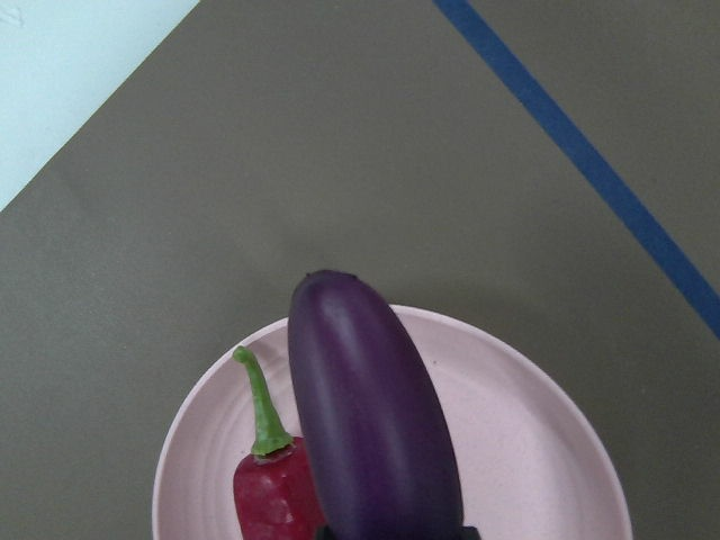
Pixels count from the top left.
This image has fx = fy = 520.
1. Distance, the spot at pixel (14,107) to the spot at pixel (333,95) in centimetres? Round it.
17
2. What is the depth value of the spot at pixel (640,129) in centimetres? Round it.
21
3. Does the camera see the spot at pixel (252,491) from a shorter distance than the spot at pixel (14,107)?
yes
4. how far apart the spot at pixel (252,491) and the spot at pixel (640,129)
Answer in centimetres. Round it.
22
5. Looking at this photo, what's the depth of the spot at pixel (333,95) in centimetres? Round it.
23
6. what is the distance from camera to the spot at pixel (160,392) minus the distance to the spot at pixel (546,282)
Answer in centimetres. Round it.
4
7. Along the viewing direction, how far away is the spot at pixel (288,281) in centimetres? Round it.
25
